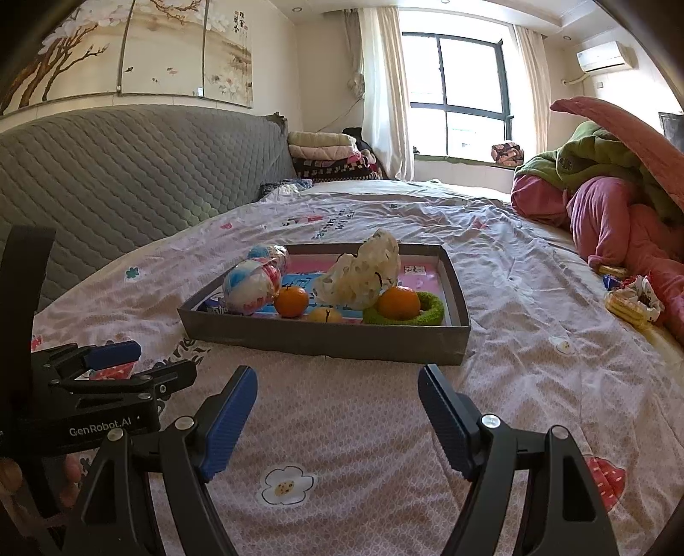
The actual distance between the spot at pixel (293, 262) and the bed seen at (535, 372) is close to 383 millimeters.
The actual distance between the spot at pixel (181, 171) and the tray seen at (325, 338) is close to 1008 millimeters.
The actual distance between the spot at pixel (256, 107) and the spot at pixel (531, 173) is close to 1915 millimeters.
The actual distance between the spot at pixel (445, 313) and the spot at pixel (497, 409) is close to 129 millimeters.
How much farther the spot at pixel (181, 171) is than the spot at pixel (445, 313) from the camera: 545 millimeters.
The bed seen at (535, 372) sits 176 millimeters from the camera.
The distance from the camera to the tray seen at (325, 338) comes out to 221 millimeters.
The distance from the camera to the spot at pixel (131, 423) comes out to 86 millimeters.
